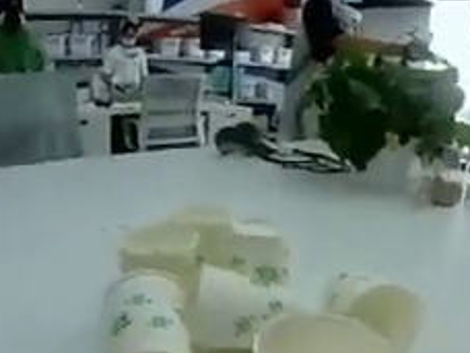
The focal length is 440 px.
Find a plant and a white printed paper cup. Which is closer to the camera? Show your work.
Plant: pixel (374, 102), depth: about 81.0 cm
White printed paper cup: pixel (157, 246), depth: about 34.6 cm
Compare the depths: 34.6 < 81.0
Closer to the camera: white printed paper cup
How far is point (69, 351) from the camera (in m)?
0.328
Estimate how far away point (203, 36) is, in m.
3.913
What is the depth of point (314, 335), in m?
0.256
